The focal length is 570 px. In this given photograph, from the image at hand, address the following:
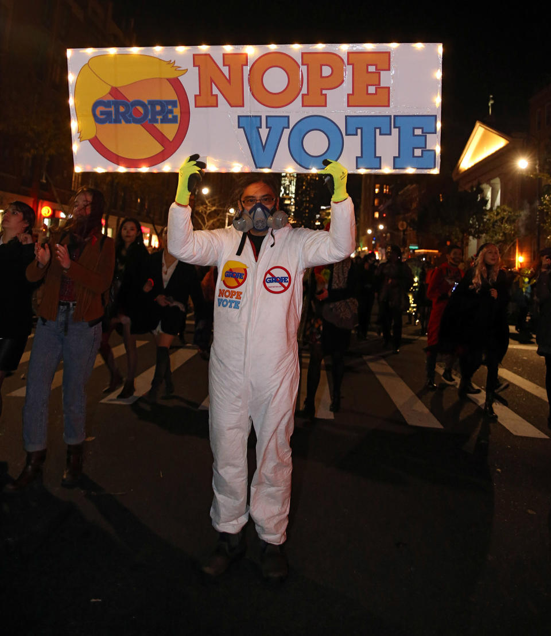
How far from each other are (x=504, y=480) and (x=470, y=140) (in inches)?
2615

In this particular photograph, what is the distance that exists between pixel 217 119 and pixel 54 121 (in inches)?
903

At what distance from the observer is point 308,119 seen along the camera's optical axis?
4.53 meters

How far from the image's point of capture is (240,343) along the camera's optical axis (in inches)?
121

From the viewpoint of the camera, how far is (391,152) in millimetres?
4508

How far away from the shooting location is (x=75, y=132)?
15.4ft

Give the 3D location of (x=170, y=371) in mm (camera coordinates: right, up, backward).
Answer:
(-1294, -652, -7059)

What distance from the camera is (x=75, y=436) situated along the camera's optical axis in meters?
4.24

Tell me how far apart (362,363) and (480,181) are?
178 feet

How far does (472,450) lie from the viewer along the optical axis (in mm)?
5434

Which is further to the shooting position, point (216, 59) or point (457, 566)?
point (216, 59)

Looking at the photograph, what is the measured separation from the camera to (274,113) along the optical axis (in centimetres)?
457

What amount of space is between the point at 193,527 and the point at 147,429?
2.20 meters

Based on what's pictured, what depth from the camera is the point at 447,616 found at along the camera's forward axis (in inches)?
107

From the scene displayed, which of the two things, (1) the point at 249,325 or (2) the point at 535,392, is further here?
(2) the point at 535,392

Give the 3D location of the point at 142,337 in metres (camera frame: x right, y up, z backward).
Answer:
(-2.81, -0.42, -12.14)

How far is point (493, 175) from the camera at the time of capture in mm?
55719

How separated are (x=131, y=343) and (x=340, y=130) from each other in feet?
12.5

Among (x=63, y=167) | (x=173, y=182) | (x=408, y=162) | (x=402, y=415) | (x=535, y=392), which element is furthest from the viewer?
(x=173, y=182)

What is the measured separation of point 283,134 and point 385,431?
320 cm

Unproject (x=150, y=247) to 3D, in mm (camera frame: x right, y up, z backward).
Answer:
(-9355, 5287, -42844)

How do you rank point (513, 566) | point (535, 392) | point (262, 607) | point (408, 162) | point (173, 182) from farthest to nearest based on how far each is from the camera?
point (173, 182) > point (535, 392) > point (408, 162) > point (513, 566) > point (262, 607)

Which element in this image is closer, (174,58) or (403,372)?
(174,58)
